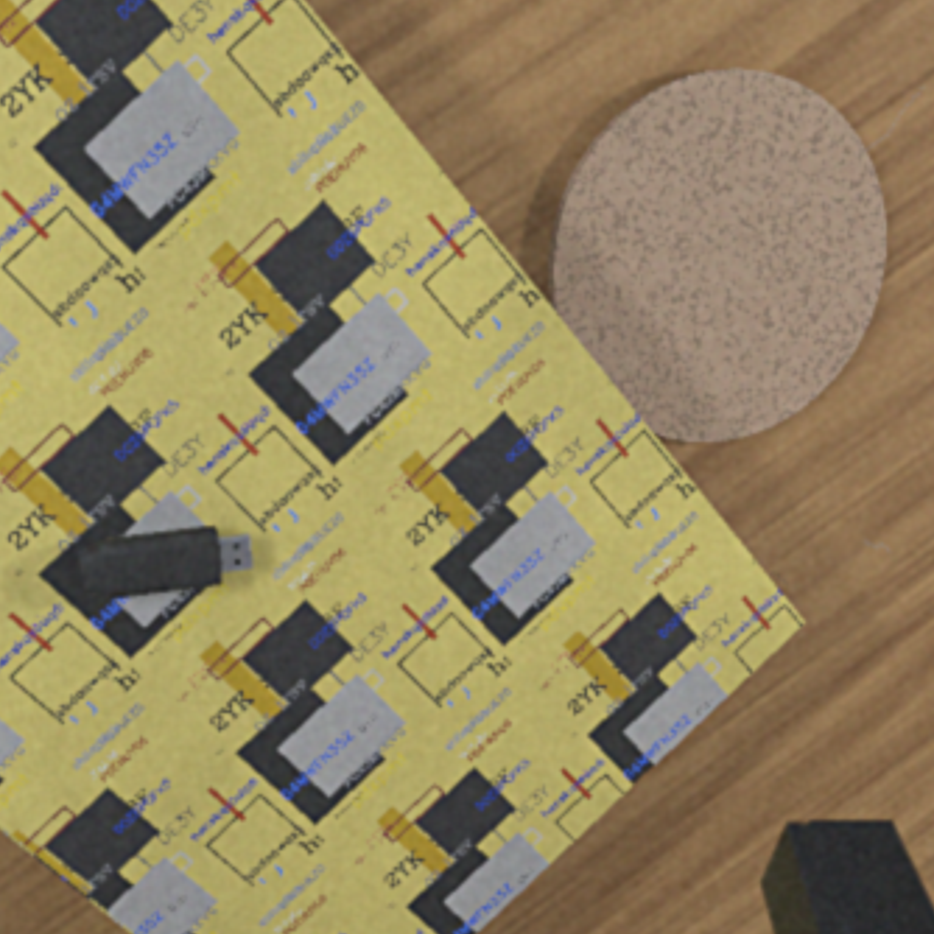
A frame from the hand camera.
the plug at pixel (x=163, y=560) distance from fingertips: 14.3 cm
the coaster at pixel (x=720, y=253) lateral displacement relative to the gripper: 9.3 cm right
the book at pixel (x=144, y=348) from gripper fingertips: 15.3 cm
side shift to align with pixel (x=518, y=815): 4.2 cm right
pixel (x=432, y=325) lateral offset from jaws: 1.7 cm right
